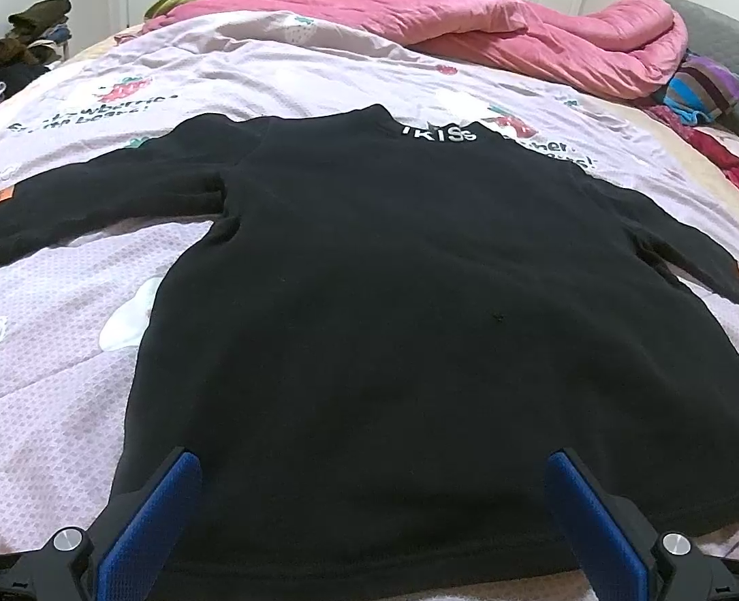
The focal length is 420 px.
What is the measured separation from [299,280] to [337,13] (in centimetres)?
78.7

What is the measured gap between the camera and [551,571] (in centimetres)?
14.3

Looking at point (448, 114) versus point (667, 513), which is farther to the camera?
point (448, 114)

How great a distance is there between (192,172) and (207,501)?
0.26 meters

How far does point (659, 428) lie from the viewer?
196 mm

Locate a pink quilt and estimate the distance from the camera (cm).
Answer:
(473,35), 90.6 cm

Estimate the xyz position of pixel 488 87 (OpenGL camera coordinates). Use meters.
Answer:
(0.211, 0.388, -0.668)

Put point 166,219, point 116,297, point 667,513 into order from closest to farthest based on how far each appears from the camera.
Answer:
point 667,513, point 116,297, point 166,219

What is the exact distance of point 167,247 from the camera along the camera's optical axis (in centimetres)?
26.2

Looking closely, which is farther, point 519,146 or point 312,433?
point 519,146

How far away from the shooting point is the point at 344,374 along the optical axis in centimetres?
19.5

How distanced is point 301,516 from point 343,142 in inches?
13.71

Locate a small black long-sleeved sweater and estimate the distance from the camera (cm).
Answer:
(404,328), 21.9 cm

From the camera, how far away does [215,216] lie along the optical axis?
0.965 ft

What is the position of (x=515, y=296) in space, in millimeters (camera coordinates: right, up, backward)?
(89, 3, -246)

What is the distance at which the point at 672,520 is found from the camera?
162 millimetres

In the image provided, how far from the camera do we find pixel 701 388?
8.61 inches

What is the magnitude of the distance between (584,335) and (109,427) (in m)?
0.27

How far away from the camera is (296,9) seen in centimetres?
75.0
